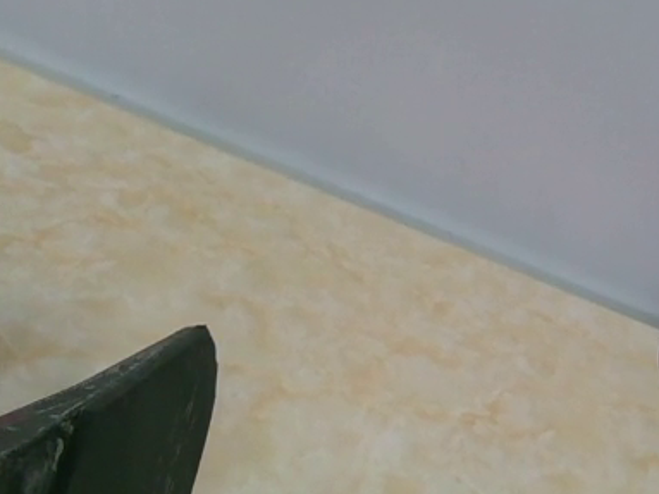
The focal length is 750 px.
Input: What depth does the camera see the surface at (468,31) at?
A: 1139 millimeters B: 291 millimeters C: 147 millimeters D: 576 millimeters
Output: D
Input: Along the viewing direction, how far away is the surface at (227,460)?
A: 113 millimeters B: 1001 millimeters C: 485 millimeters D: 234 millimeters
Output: C
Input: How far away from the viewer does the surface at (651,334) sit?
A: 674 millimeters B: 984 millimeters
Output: A
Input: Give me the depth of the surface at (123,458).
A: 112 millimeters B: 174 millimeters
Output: A
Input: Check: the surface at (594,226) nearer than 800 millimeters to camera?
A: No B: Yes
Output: B
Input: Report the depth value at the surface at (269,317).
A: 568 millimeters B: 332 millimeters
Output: A
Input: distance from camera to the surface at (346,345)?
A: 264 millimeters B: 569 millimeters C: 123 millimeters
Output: B
